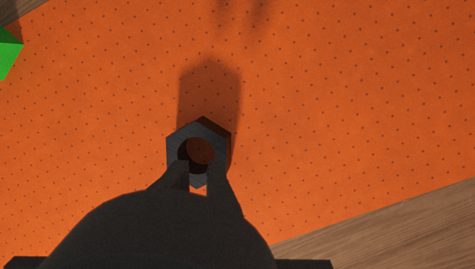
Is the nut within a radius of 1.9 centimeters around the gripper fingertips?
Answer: Nope.
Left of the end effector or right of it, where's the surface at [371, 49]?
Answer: Right.
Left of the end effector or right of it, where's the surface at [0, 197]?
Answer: Left.
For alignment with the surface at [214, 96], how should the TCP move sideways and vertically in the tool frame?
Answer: Right by 0.5 centimeters / up by 3.7 centimeters.
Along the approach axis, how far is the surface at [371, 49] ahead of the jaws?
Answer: 4.0 centimeters.
